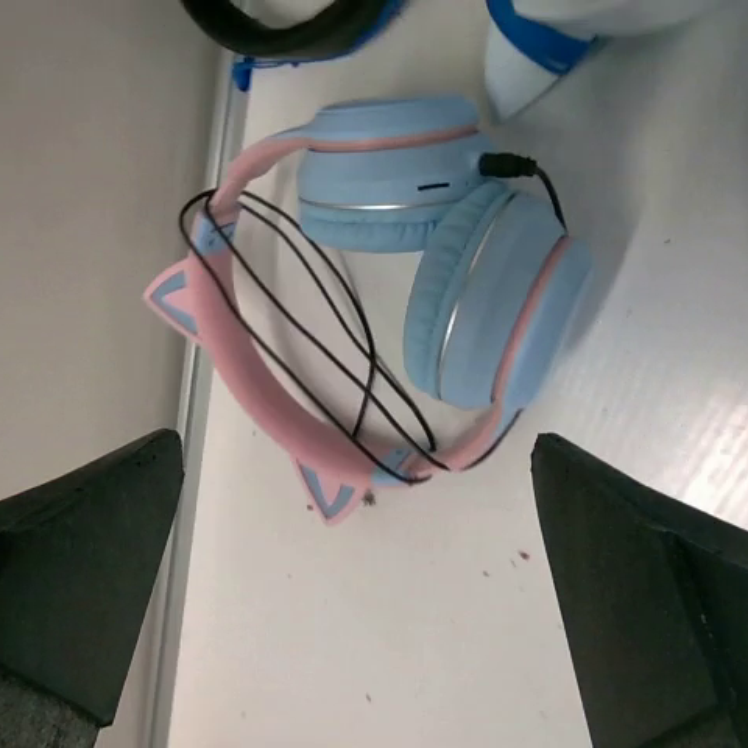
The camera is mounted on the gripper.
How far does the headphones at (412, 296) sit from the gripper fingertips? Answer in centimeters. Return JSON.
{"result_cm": 8.6}
